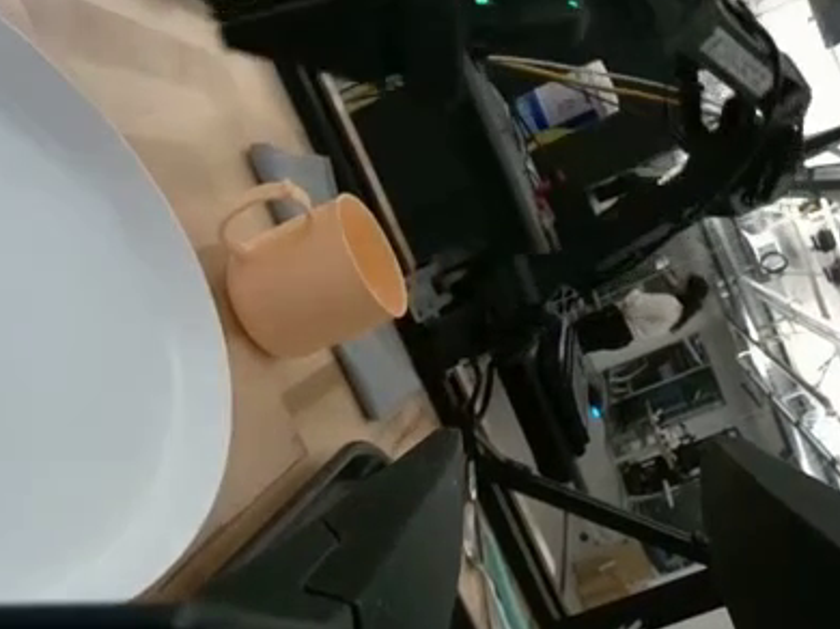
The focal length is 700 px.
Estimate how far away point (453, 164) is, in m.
1.211
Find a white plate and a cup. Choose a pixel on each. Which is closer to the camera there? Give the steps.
White plate: at (29, 397), depth ~ 26.8 cm
Cup: at (315, 278), depth ~ 42.4 cm
Comparison: 26.8 < 42.4
Closer to the camera: white plate
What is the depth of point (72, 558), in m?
0.258
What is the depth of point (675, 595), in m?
0.827
